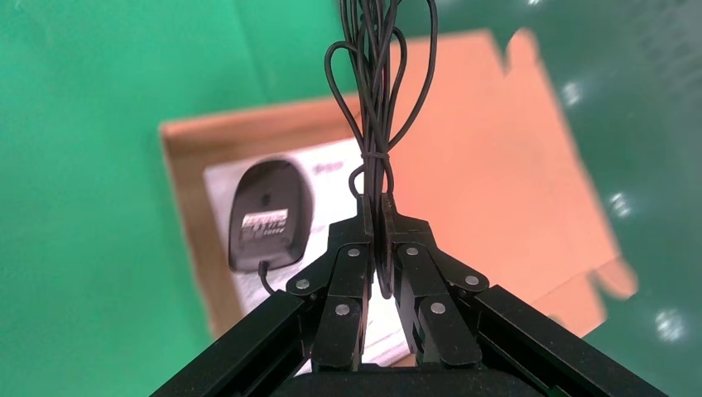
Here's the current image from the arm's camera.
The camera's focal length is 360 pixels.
**Could you figure out which of the spot at pixel (114, 131) and the spot at pixel (561, 341) is farther away? Use a full sentence.**
Given the spot at pixel (114, 131) and the spot at pixel (561, 341), the farther one from the lens is the spot at pixel (114, 131).

**Could you figure out which of the spot at pixel (132, 335) and the spot at pixel (165, 145) is farther away? Use a full sentence.**
Given the spot at pixel (132, 335) and the spot at pixel (165, 145), the farther one from the lens is the spot at pixel (165, 145).

**Is the spot at pixel (92, 126) nearer than 50 cm to the camera or not?**
Yes.

**is the spot at pixel (153, 330) further away than 40 cm from cam**
No.

**Tell me if the spot at pixel (30, 169) is nearer to the camera than 10 cm.**
No.

**How far is the spot at pixel (132, 335) located from the spot at pixel (153, 330)? Use a full sentence.**
The straight-line distance between the spot at pixel (132, 335) and the spot at pixel (153, 330) is 1.3 cm.

